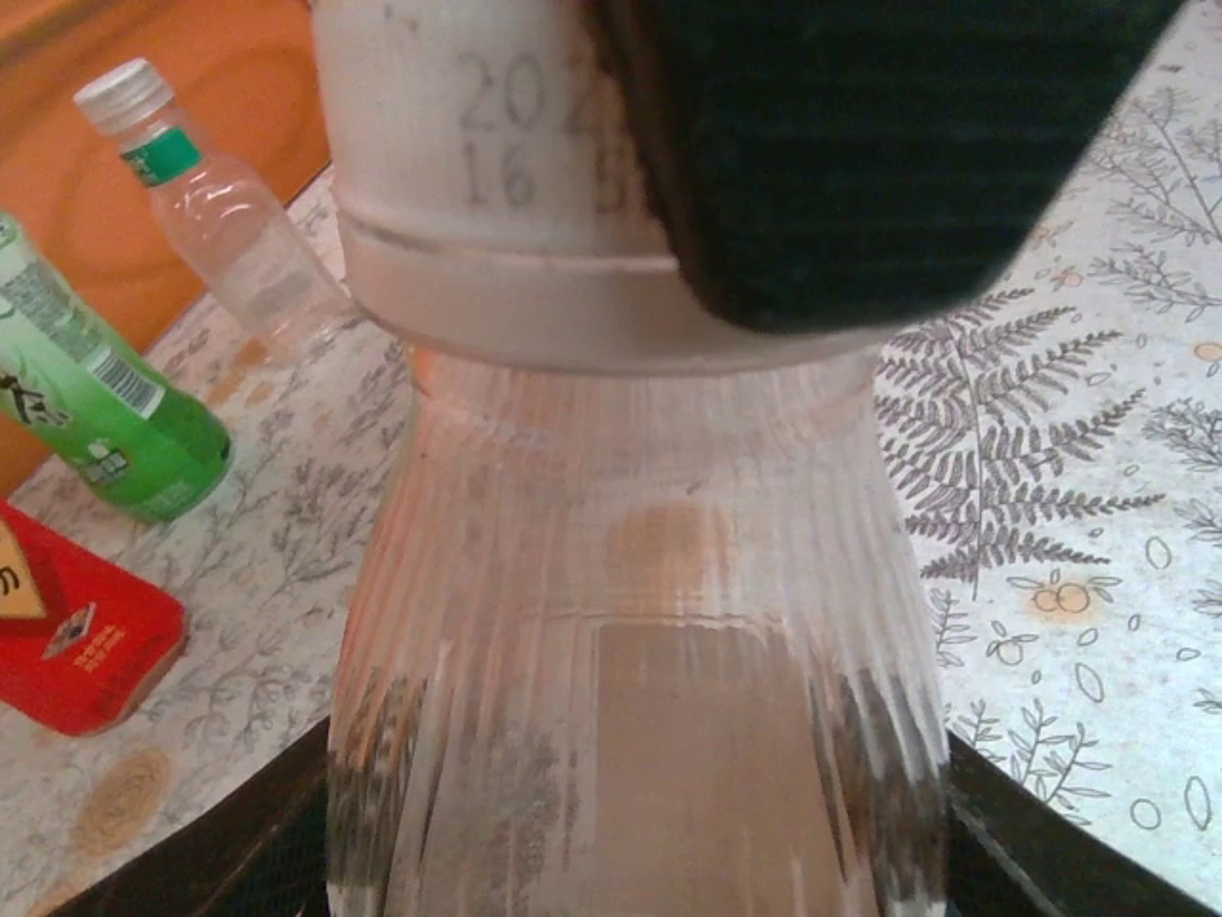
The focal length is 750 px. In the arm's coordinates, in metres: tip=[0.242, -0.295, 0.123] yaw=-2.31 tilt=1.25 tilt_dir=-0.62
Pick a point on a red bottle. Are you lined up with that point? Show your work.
Red bottle: pixel (79, 667)
Spot straight below the gripper: below the image
Gap right in the image ≈ -0.245 m
Gap up in the image ≈ 0.092 m
Image right, in the arm's axes = (cos(yaw), sin(yaw)) = (cos(-2.31), sin(-2.31)) = (-0.674, -0.739)
Image up, in the arm's axes = (-sin(yaw), cos(yaw)) = (0.739, -0.674)
Move = gap right · image right + gap up · image up = -0.245 · (-0.674, -0.739) + 0.092 · (0.739, -0.674) = (0.233, 0.119) m
Goal = tip + move = (0.242, -0.295) + (0.233, 0.119) = (0.475, -0.176) m
Length of the move = √(0.233² + 0.119²) = 0.262 m
Lined up (within 0.02 m)? 0.262 ≥ 0.02, so no
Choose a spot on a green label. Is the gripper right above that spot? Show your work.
Green label: pixel (167, 153)
Spot straight below the gripper: below the image
Gap right in the image ≈ -0.232 m
Gap up in the image ≈ 0.320 m
Image right, in the arm's axes = (cos(yaw), sin(yaw)) = (cos(-2.31), sin(-2.31)) = (-0.674, -0.739)
Image up, in the arm's axes = (-sin(yaw), cos(yaw)) = (0.739, -0.674)
Move = gap right · image right + gap up · image up = -0.232 · (-0.674, -0.739) + 0.320 · (0.739, -0.674) = (0.393, -0.044) m
Goal = tip + move = (0.242, -0.295) + (0.393, -0.044) = (0.635, -0.339) m
Length of the move = √(0.393² + (-0.044)²) = 0.395 m
Lined up (within 0.02 m)? 0.395 ≥ 0.02, so no
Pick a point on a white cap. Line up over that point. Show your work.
White cap: pixel (134, 90)
Spot straight below the gripper: below the image
Gap right in the image ≈ -0.228 m
Gap up in the image ≈ 0.326 m
Image right, in the arm's axes = (cos(yaw), sin(yaw)) = (cos(-2.31), sin(-2.31)) = (-0.674, -0.739)
Image up, in the arm's axes = (-sin(yaw), cos(yaw)) = (0.739, -0.674)
Move = gap right · image right + gap up · image up = -0.228 · (-0.674, -0.739) + 0.326 · (0.739, -0.674) = (0.395, -0.051) m
Goal = tip + move = (0.242, -0.295) + (0.395, -0.051) = (0.637, -0.346) m
Length of the move = √(0.395² + (-0.051)²) = 0.398 m
Lined up to begin with (within 0.02 m)? 0.398 ≥ 0.02, so no
